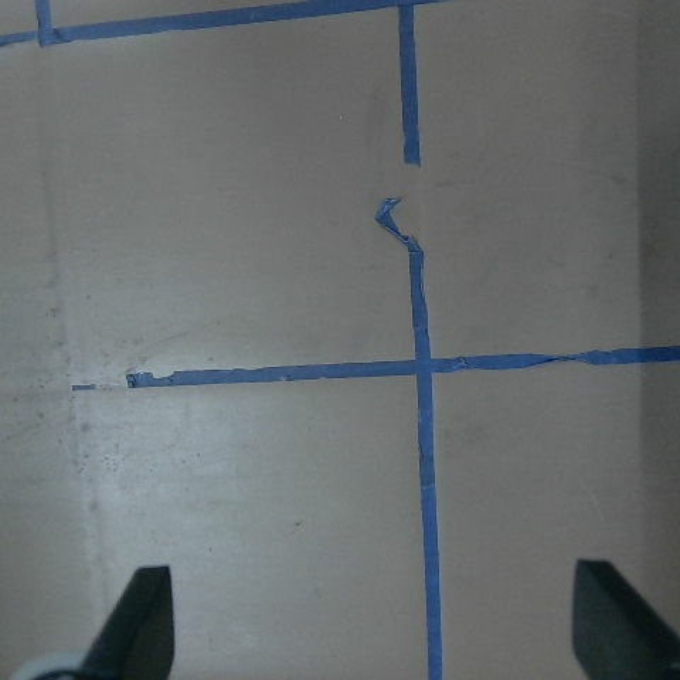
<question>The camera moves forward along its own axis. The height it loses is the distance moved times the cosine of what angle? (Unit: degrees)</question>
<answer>9</answer>
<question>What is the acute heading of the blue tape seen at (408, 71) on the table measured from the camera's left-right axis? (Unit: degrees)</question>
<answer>87</answer>
